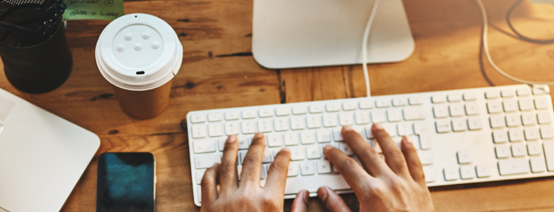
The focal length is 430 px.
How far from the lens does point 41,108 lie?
584 millimetres

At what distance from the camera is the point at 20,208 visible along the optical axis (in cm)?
52

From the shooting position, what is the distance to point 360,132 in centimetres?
60

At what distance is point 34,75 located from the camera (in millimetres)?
551

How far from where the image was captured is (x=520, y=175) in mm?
607

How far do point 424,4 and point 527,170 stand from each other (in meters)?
0.30

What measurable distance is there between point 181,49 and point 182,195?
210 millimetres

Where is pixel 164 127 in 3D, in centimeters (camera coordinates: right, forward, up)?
(-16, 61, -3)

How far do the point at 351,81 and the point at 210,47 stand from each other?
0.22m

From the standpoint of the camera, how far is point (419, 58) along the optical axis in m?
0.68

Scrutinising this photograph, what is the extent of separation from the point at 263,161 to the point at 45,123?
291 mm

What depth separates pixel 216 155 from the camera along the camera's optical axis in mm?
581

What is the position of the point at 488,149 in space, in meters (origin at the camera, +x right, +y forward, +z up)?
(0.30, 0.61, -0.06)

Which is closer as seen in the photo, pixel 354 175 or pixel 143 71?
pixel 143 71

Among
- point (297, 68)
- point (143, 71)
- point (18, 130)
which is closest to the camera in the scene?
point (143, 71)

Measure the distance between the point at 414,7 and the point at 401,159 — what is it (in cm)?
27

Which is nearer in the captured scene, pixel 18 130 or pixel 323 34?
pixel 18 130

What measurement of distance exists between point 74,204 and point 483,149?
1.85 ft

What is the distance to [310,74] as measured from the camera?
0.65m

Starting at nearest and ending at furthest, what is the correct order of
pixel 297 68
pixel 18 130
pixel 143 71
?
pixel 143 71 < pixel 18 130 < pixel 297 68

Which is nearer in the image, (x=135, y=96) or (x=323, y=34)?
(x=135, y=96)

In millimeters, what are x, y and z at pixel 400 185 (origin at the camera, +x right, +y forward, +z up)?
(166, 582, -107)

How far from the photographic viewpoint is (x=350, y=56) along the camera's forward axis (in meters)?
0.66
